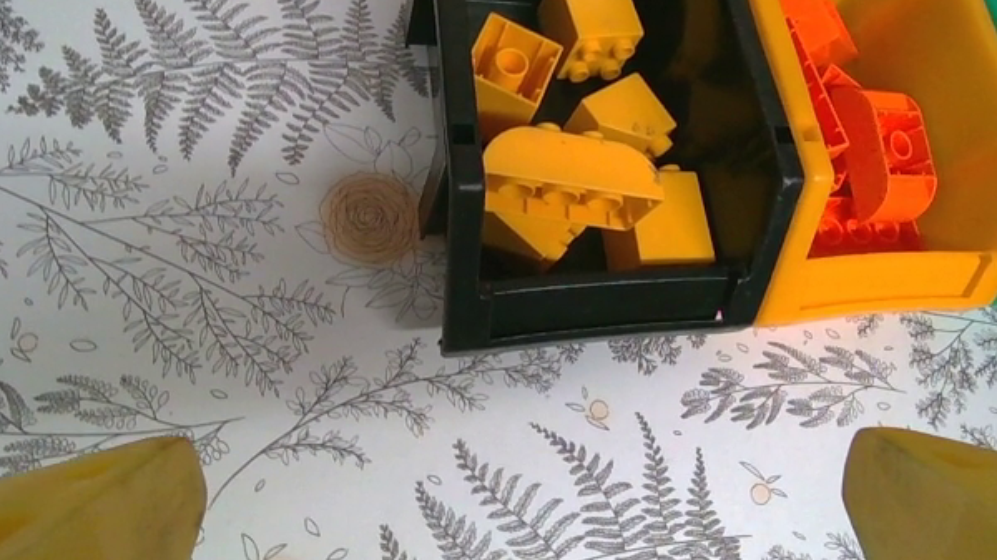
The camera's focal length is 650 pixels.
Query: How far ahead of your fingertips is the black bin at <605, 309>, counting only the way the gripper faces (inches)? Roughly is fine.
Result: 5 in from the fingertips.
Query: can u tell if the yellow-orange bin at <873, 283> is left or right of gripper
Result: Right, judging by the image.
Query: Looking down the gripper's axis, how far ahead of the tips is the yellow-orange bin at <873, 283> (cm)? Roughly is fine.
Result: 15 cm ahead.
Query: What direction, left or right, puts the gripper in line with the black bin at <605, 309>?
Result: I'd say right.
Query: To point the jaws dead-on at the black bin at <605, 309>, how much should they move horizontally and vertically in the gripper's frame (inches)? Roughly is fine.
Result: Shift 1 in to the right and 2 in down.
